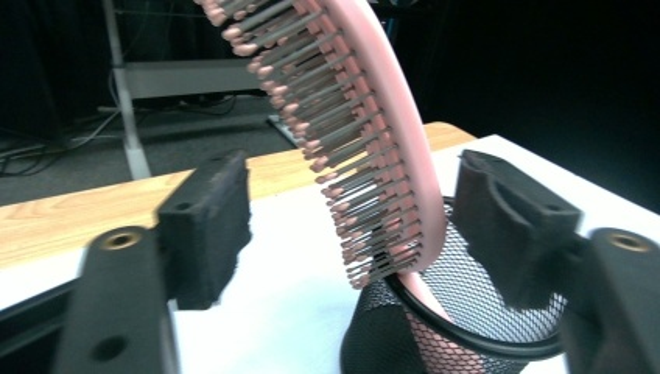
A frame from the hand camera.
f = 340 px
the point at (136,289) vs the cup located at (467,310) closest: point at (136,289)
